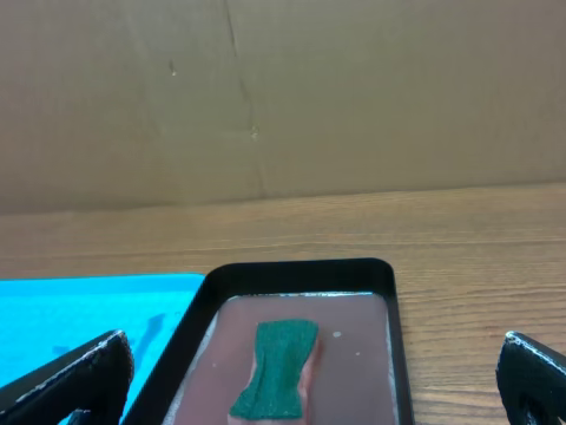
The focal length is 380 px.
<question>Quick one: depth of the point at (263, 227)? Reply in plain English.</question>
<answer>The depth of the point at (263, 227) is 22.2 inches.</answer>
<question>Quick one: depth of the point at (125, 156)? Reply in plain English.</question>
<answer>The depth of the point at (125, 156) is 26.5 inches.</answer>
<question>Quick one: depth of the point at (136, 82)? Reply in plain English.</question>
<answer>The depth of the point at (136, 82) is 23.6 inches.</answer>
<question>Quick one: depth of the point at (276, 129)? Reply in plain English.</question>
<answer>The depth of the point at (276, 129) is 23.4 inches.</answer>
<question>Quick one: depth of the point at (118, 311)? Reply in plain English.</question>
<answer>The depth of the point at (118, 311) is 17.0 inches.</answer>
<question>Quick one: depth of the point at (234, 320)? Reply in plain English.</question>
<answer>The depth of the point at (234, 320) is 15.0 inches.</answer>
